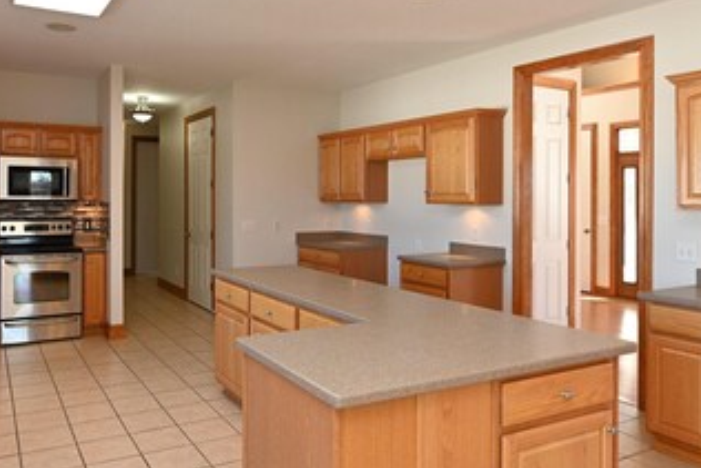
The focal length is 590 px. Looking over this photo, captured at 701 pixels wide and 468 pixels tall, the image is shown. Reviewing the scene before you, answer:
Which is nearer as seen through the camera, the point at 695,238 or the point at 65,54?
the point at 695,238

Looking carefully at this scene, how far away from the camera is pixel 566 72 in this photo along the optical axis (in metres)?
5.64

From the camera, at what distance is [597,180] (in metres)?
8.40

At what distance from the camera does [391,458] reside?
1704 millimetres

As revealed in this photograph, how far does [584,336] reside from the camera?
228 cm

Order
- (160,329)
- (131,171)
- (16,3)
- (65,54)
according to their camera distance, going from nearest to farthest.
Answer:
(16,3), (65,54), (160,329), (131,171)

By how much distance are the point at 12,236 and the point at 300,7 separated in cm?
379

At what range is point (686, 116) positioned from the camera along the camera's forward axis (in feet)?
11.8

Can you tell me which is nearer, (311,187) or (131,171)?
(311,187)

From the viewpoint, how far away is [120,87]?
17.4 feet

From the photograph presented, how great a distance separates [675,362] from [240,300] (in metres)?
2.37

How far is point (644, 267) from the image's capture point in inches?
165

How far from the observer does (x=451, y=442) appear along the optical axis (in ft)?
5.95

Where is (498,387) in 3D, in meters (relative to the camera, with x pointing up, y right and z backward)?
(-0.46, 0.43, -1.90)

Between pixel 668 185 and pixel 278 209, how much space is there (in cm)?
378

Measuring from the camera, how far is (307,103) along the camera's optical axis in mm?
6726

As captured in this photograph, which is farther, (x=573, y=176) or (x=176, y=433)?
(x=573, y=176)

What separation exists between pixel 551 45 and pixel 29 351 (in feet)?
16.3

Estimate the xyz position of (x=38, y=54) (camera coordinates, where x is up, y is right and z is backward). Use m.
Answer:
(1.59, -2.76, -4.74)

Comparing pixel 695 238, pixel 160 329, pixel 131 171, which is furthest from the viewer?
pixel 131 171

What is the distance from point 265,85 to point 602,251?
5.11 m

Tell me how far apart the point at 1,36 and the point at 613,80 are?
6687mm

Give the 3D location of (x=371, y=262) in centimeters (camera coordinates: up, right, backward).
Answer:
(-28, 17, -622)
